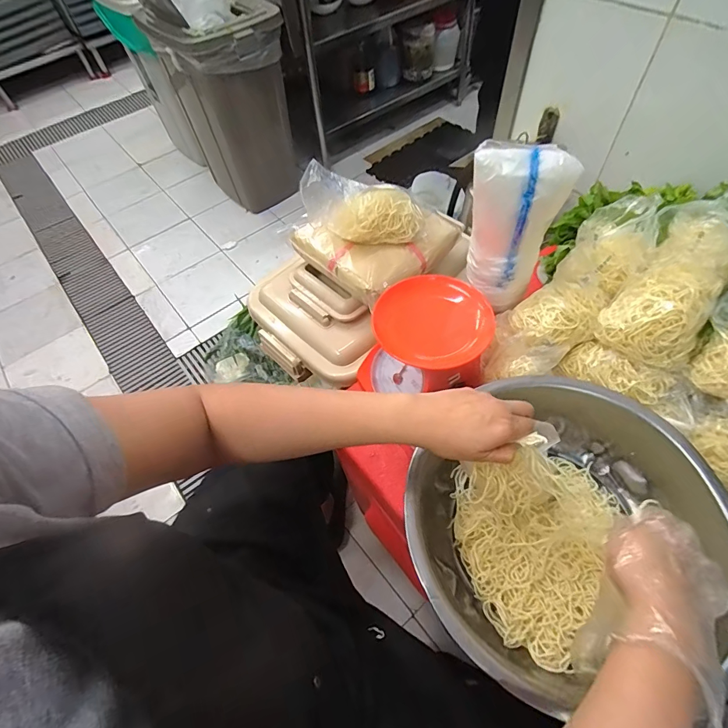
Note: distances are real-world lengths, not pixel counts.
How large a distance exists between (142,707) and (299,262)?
71.0 cm

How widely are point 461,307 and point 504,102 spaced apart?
0.64 meters

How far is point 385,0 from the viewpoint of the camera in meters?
1.82

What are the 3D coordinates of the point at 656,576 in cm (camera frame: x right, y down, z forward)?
(24.8, 18.1, 34.6)

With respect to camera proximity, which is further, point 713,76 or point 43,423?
point 713,76

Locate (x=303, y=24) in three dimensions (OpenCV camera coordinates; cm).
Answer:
(-26.1, -147.0, 176.5)

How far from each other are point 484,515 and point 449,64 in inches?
96.51

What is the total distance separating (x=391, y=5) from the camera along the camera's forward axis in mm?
1851

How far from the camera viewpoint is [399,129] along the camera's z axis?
7.866ft

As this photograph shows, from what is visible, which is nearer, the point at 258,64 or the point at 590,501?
the point at 590,501

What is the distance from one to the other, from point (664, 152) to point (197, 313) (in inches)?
59.65

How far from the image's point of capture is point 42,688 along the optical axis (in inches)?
7.32

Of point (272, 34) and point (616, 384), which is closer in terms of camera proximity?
point (616, 384)

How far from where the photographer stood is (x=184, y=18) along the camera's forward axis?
148.0cm

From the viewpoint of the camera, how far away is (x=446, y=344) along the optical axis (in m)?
0.54

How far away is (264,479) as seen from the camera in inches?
25.15

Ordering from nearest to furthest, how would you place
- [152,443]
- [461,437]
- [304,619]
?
[152,443]
[461,437]
[304,619]

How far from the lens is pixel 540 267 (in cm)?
67.8

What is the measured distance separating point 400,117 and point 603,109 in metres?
1.79

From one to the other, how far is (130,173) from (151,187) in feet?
0.48

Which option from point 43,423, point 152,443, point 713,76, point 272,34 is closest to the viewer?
point 43,423

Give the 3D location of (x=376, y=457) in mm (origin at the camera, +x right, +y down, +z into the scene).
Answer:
(19, 145, 632)

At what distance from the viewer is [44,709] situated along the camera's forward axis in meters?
0.18
